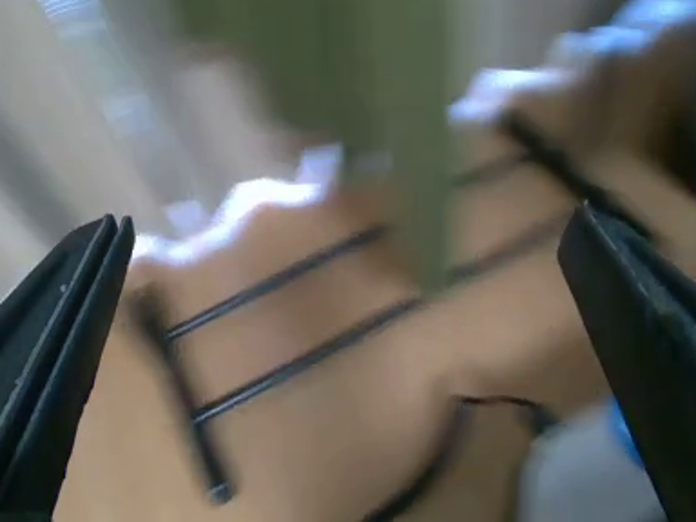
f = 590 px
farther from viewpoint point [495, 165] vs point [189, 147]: point [495, 165]
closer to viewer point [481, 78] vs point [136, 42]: point [136, 42]
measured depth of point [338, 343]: 932 millimetres
